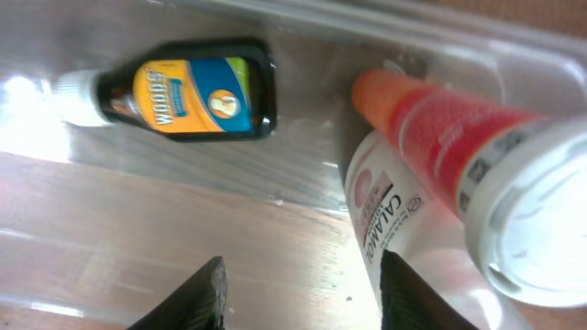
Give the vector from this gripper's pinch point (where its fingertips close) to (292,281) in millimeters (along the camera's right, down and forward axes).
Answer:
(1, 60, 145)

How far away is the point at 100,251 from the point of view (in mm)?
238

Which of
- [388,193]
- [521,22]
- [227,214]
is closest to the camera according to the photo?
[388,193]

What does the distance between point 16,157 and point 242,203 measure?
0.528ft

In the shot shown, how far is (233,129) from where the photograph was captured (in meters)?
0.150

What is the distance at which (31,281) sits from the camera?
0.255 meters

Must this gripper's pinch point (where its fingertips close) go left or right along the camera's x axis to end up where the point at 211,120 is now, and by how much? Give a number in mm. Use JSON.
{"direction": "left", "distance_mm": 39}

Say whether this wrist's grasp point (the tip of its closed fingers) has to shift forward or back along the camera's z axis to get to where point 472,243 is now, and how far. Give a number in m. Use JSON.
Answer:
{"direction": "back", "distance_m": 0.042}

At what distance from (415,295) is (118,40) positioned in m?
0.194

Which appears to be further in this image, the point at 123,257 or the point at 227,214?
the point at 123,257

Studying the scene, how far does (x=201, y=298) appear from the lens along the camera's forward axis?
2.89 inches

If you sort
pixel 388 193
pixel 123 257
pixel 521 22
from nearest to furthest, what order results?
pixel 388 193 < pixel 521 22 < pixel 123 257

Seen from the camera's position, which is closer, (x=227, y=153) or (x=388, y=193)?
(x=388, y=193)

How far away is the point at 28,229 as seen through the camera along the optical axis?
0.762 feet

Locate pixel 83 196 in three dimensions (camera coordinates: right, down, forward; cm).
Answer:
(-15.2, 2.4, 21.7)

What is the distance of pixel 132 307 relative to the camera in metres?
0.262

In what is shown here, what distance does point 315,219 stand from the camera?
215 millimetres

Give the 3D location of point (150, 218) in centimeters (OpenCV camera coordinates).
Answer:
(-10.5, 4.1, 22.2)

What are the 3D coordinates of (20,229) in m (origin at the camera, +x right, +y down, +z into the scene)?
(-0.213, 0.052, 0.233)

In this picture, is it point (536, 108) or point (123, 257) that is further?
point (123, 257)

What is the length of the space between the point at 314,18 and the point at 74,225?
230 millimetres

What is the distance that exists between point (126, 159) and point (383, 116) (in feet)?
0.564

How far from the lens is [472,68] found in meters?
0.169

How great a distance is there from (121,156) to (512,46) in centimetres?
24.9

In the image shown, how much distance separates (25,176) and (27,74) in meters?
0.077

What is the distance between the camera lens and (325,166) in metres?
0.198

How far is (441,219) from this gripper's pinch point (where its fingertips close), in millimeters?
53
